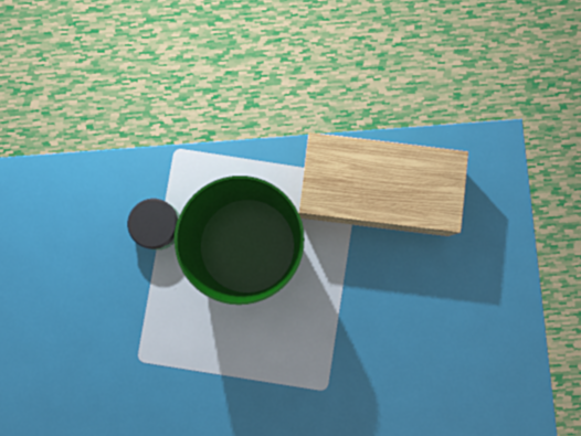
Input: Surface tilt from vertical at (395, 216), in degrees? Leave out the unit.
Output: 90
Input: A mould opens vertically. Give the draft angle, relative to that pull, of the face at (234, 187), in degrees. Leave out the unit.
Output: 5
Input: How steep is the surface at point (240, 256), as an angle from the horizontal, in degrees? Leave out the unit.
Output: 0
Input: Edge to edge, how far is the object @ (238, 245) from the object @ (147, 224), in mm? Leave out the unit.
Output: 29
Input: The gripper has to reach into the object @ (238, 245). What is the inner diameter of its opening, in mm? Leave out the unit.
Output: 182
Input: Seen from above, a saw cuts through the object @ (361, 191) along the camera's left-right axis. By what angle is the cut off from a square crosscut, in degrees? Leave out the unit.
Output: 79
